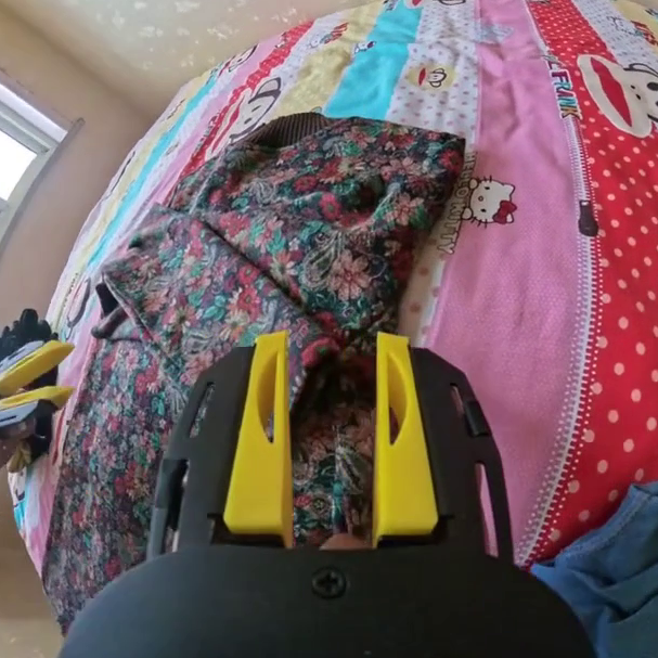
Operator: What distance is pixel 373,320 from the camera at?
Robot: 225 millimeters.
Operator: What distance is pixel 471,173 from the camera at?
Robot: 254 millimeters.
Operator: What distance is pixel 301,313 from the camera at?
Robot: 236 millimeters.
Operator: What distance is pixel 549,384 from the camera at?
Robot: 162 millimeters.
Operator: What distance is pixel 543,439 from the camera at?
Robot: 150 millimeters.
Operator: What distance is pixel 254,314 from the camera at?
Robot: 258 millimeters.
